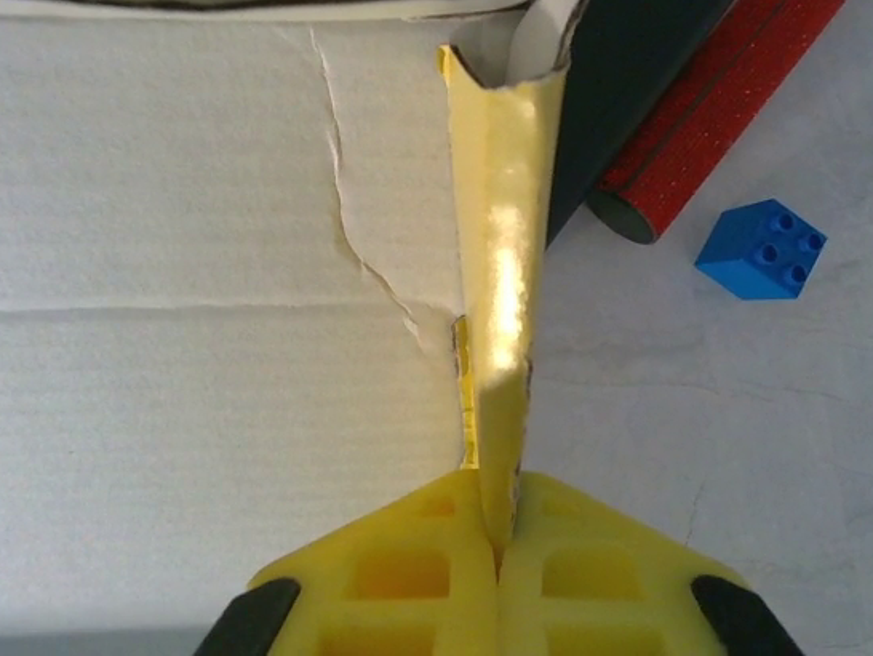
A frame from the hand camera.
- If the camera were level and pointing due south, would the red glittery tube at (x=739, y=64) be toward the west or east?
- West.
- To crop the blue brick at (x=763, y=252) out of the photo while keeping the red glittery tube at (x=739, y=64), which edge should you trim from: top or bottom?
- Bottom.
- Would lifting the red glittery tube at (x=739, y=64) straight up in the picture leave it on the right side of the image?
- Yes.
